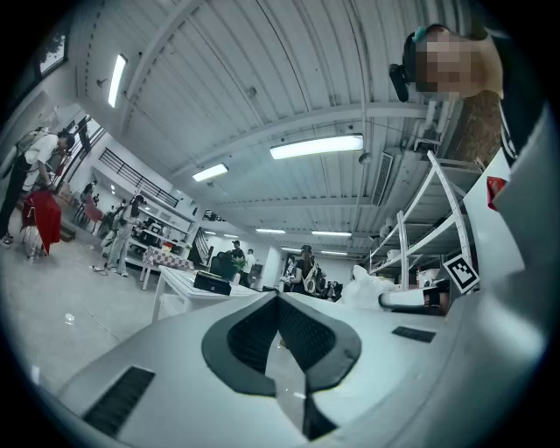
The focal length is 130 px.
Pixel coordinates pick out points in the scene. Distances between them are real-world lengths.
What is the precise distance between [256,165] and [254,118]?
104.1cm

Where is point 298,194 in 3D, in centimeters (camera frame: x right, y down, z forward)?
(44.9, -72.3, 327.7)

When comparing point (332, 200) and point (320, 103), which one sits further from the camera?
point (332, 200)

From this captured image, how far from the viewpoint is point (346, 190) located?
269.2cm

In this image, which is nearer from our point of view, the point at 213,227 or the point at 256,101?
the point at 256,101

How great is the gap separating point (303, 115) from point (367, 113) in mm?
798

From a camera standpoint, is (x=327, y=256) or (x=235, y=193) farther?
(x=327, y=256)

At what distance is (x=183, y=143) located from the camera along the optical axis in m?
2.26

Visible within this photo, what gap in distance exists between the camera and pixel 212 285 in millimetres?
745

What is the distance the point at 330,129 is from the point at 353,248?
4.61 meters

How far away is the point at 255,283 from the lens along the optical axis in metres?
4.95

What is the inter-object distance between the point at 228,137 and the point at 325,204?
2.48m

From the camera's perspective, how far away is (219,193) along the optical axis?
407.8 centimetres

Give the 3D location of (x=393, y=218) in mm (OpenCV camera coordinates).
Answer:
(3178, -140, 3088)

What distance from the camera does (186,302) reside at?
56.4 cm

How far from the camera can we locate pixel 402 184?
5.571 ft

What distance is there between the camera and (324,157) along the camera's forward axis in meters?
2.09

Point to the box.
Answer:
[213,282]
